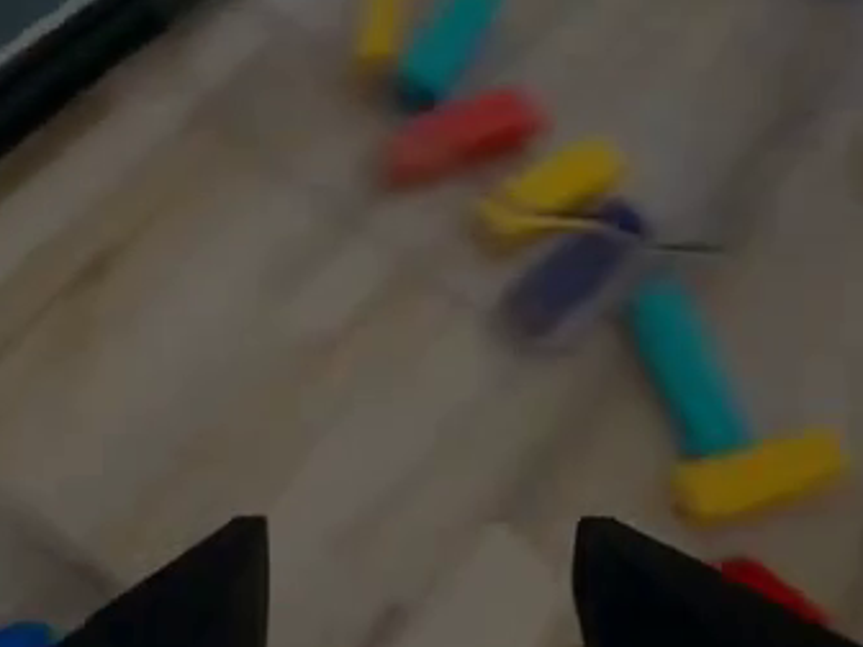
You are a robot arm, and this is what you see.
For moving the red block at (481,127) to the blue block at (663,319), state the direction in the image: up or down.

down

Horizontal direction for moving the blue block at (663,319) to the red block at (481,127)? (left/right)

left

